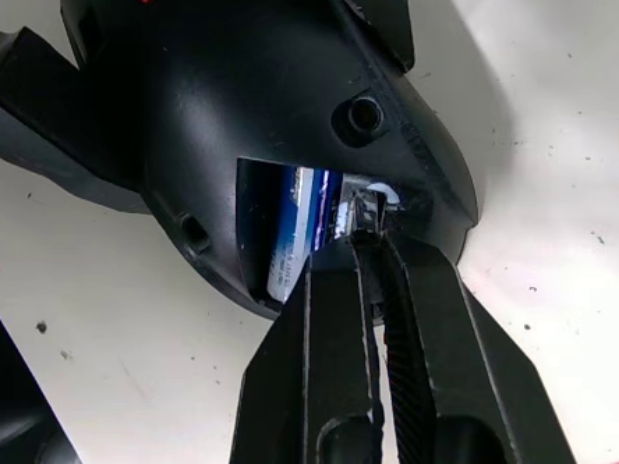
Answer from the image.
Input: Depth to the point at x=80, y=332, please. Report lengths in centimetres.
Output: 15.6 cm
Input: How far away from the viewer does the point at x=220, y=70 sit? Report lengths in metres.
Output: 0.099 m
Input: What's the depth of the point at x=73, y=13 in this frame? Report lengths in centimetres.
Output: 11.4 cm
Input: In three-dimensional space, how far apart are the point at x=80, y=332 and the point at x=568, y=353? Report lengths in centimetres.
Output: 12.8 cm
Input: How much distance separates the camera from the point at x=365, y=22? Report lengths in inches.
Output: 3.6 in
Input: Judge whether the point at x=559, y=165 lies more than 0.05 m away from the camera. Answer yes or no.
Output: yes
